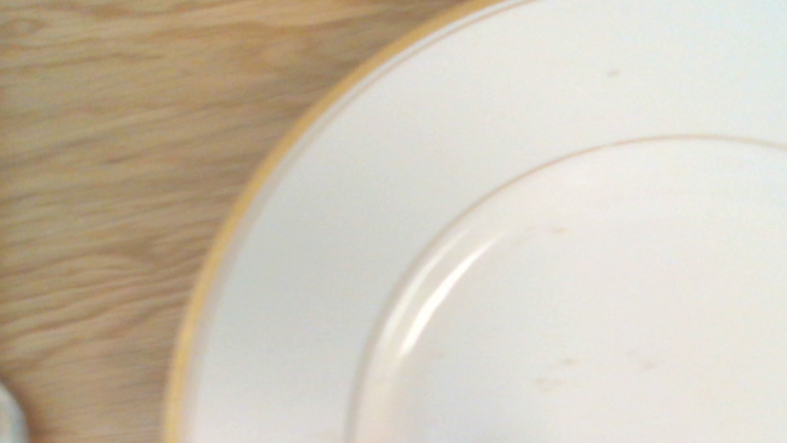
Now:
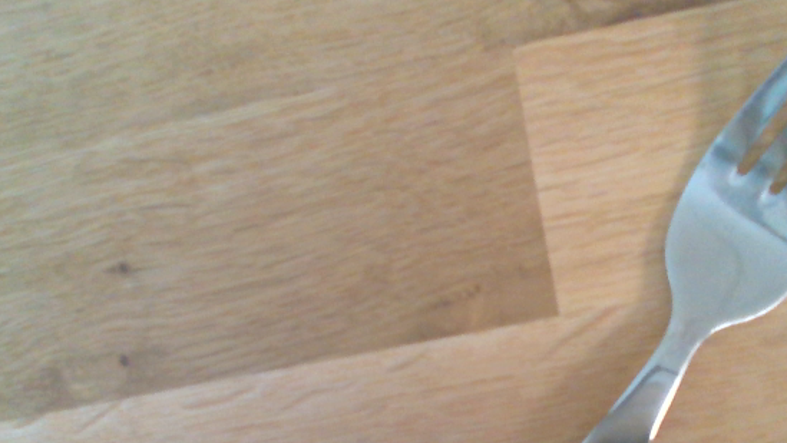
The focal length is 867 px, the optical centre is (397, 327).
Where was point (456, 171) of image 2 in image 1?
out of view
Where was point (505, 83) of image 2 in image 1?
out of view
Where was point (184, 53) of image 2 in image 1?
out of view
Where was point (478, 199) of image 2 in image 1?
out of view
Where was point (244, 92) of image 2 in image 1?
out of view
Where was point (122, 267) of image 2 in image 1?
out of view
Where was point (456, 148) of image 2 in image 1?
out of view
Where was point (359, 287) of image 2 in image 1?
out of view
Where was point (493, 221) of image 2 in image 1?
out of view
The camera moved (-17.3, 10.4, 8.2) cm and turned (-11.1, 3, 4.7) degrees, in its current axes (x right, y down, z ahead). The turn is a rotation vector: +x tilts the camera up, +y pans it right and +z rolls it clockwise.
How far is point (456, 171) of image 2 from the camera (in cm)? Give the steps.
In image 1: out of view, so can't triangulate
Estimated depth ≈ 16.8 cm
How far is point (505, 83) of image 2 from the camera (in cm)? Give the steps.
In image 1: out of view, so can't triangulate
Estimated depth ≈ 16.7 cm
